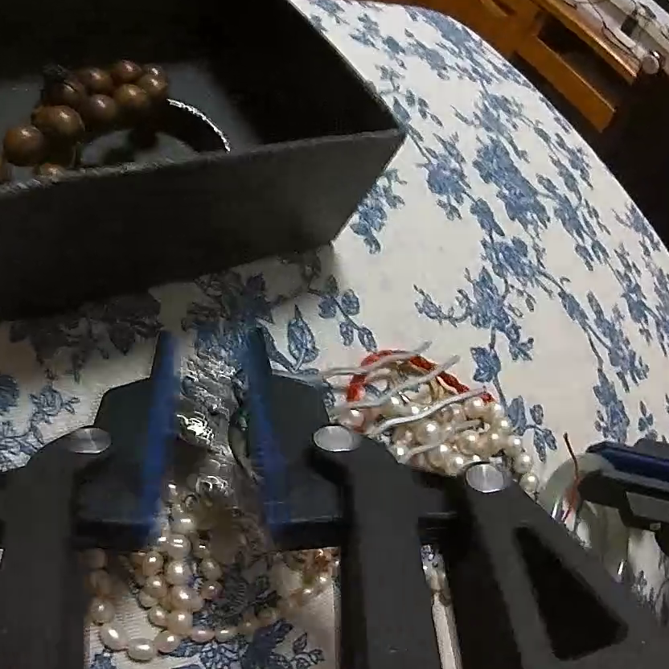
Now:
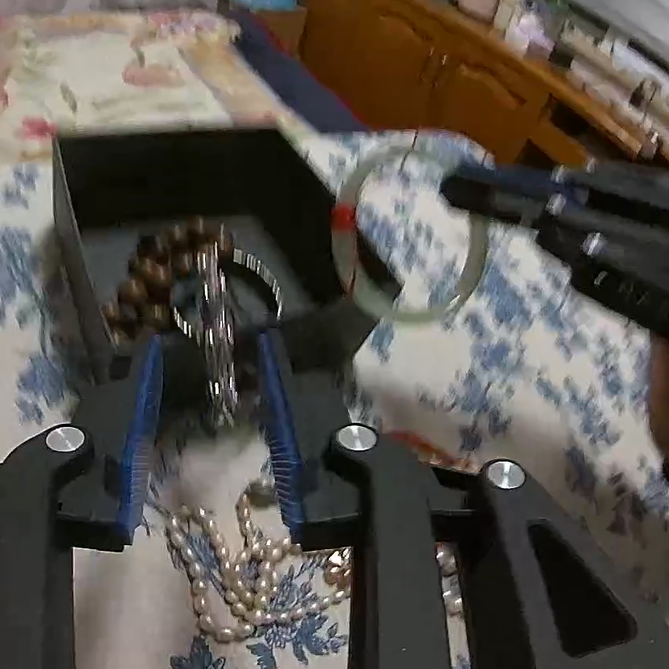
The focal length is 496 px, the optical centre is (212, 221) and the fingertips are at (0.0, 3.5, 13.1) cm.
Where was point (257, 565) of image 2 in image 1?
[192, 550]
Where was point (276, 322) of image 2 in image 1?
[207, 163]
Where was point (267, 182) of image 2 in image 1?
[219, 18]
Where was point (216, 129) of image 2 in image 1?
out of view
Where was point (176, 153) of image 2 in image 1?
out of view
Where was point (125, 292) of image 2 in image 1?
[14, 141]
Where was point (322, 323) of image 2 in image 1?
[273, 170]
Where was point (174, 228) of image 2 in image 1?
[94, 71]
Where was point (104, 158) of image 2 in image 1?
out of view
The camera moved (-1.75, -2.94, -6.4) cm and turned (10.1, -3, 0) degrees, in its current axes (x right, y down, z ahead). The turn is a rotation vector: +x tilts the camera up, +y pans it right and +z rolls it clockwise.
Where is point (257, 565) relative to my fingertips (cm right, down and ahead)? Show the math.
Same point in image 1: (192, 550)
Lens distortion: too large to triangulate
Depth: about 15.2 cm
Right of the camera: about 1.7 cm
Down from the camera: about 12.8 cm
Offset = (right, down, depth) - fingertips = (1.7, 12.8, 15.2) - (0.0, 3.5, 13.1) = (1.7, 9.3, 2.1) cm
Would closing now pinch that exact spot? no
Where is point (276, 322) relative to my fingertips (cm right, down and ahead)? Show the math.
Same point in image 1: (207, 163)
Lens distortion: small
Corrected for the turn = (207, 163) rotated by (-10.1, 3, 0) degrees = (233, 251)
Shift in y = 251 - 322 = -71 px
Pixels from centre = 251 - 221 = 30 px
Depth = (focal length * move down - pixels from centre * move ahead) / shift = (496 * (-2.94) - 30 * (-6.4)) / (-71) = (-1458.24 - (-192)) / (-71) = -1266.24 / (-71) = 17.8 cm
Right of the camera = (x - centre x) * depth / focal length = (276 - 212) * 17.8 / 496 = 2.3 cm
Down from the camera = (y - centre y) * depth / focal length = (322 - 221) * 17.8 / 496 = 3.6 cm
Offset = (right, down, depth) - fingertips = (2.3, 3.6, 17.8) - (0.0, 3.5, 13.1) = (2.3, 0.1, 4.7) cm
Would closing now pinch that exact spot? no
